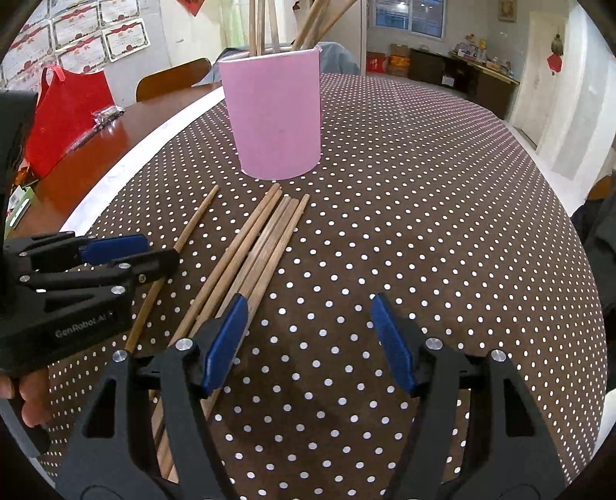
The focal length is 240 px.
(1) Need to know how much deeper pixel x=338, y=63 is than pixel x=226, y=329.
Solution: about 0.414 meters
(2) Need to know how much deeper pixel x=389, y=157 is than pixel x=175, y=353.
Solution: about 0.192 meters
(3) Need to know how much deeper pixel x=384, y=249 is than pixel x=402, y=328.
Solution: about 0.092 meters
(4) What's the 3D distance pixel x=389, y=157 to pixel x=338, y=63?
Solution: about 0.440 meters
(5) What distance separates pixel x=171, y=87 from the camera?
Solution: about 0.675 meters
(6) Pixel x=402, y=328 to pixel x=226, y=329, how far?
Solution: about 0.071 meters
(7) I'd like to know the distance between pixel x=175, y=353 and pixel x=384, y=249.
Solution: about 0.155 meters
